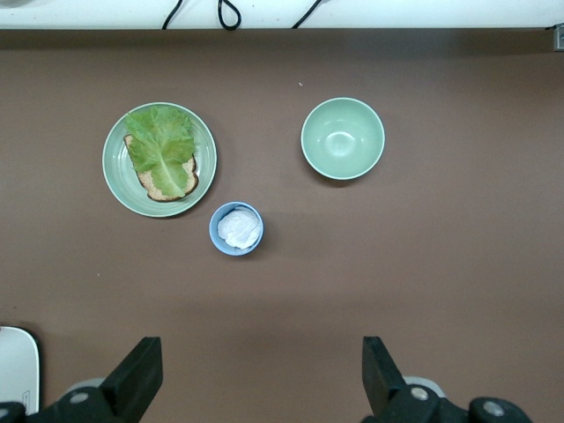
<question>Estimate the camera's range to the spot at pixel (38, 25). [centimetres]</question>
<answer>62.3</answer>
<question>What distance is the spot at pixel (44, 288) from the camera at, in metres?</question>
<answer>0.605</answer>
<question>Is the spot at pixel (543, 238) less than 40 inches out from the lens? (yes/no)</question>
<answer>Yes.</answer>
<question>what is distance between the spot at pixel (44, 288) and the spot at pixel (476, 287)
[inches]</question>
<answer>30.1</answer>
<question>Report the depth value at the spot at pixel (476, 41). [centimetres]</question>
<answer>60.9</answer>
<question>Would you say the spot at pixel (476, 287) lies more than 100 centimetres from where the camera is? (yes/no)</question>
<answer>No.</answer>
